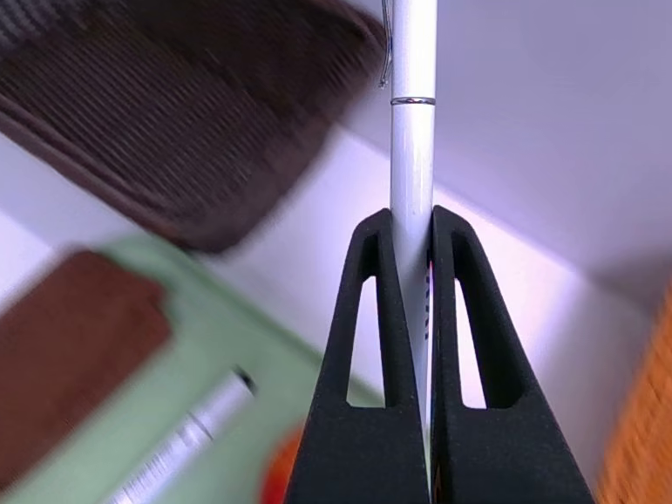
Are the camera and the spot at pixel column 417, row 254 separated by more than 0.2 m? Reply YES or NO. NO
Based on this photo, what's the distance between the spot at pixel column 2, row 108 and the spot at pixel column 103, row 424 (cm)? 18.2 cm
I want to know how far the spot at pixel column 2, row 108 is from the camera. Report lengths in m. 0.315 m
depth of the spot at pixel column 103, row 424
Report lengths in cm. 31.7 cm
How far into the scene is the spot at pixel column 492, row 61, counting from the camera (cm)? 34.5 cm
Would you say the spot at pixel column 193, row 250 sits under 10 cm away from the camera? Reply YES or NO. NO
